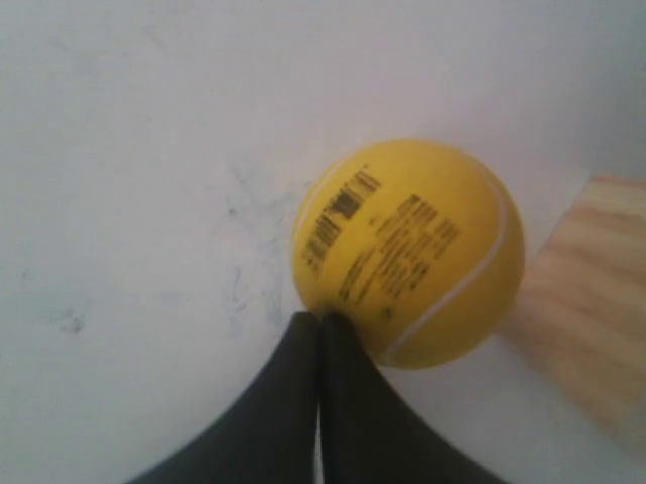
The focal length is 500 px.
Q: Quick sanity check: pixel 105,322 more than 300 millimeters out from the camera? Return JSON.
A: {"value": false}
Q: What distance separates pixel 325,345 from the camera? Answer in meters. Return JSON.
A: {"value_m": 0.099}
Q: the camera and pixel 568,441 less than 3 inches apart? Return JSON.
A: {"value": false}
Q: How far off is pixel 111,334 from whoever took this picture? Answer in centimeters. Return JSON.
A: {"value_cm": 15.1}
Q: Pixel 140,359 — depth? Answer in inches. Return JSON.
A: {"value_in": 6.0}
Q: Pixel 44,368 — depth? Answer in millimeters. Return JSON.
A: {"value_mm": 150}
